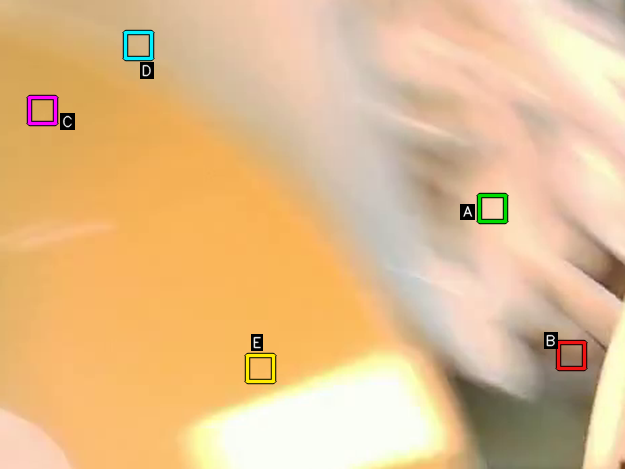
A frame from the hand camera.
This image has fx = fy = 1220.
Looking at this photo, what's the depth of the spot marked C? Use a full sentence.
Measured from the camera, the spot marked C is 29.2cm away.

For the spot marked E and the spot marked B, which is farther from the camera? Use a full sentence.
Given the spot marked E and the spot marked B, the farther one from the lens is the spot marked B.

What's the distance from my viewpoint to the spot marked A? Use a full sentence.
The camera sees the spot marked A at a depth of 49.7cm.

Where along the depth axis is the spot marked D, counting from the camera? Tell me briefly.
The spot marked D is at a depth of 48.4cm.

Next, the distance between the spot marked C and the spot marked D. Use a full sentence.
The spot marked D lies at a distance from the spot marked C of about 19.7cm.

